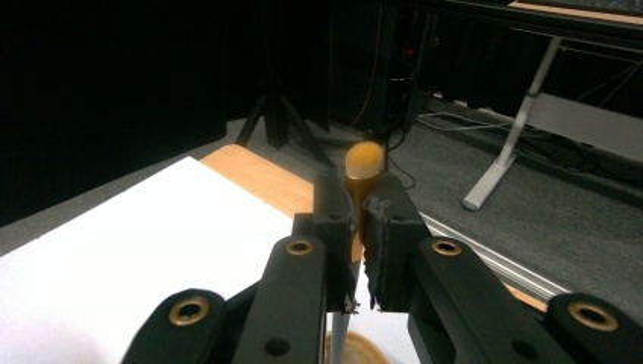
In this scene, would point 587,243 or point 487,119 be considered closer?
point 587,243

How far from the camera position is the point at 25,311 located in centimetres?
37.5

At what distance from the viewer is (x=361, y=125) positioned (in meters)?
1.693

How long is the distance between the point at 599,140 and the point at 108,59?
1.778 m

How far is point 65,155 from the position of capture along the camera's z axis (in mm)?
1053

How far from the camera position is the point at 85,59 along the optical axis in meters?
0.977

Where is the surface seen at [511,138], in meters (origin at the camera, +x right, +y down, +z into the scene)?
(0.833, -0.187, 1.430)

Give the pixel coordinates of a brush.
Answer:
[363,163]

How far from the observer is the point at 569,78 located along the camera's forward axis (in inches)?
54.44

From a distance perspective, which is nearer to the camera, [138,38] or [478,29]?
[138,38]

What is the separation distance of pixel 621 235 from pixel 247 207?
4.843ft

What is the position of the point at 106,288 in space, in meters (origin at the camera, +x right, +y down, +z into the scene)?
(-0.260, 0.131, 0.398)

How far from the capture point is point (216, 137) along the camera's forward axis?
4.926 feet

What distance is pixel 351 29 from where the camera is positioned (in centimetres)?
140.2

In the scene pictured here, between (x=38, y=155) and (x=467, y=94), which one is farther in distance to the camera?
(x=467, y=94)

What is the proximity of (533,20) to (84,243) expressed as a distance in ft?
3.649

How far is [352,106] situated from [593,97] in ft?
3.360

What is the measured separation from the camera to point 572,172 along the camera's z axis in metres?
1.544
